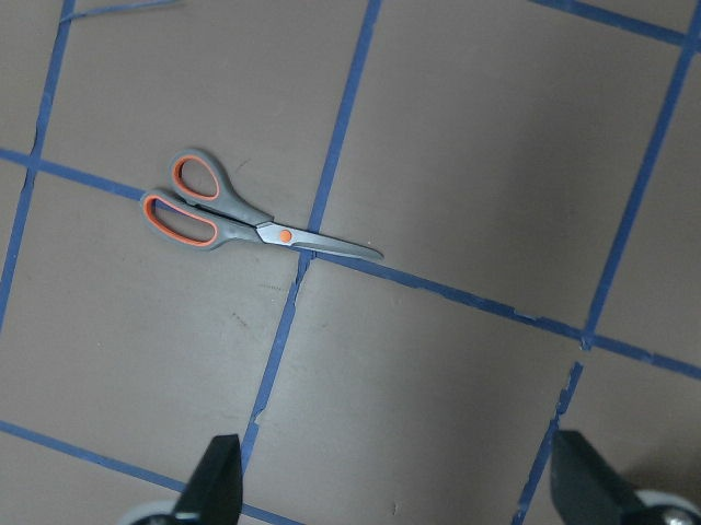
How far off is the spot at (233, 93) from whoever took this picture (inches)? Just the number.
16.1
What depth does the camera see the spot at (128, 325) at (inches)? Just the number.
17.2
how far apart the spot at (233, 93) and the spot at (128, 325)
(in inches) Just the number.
8.5
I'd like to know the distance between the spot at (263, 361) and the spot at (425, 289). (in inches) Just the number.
5.9
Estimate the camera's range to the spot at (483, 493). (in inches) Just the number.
17.2
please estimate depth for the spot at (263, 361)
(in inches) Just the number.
17.1
